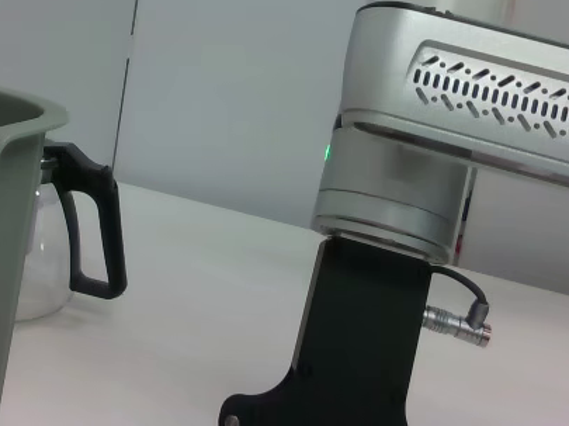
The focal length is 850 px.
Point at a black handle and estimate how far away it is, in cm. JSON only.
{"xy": [68, 169], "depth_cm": 58.0}
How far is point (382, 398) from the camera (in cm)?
39.1
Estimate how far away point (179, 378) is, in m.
0.54
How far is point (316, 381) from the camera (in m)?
0.40
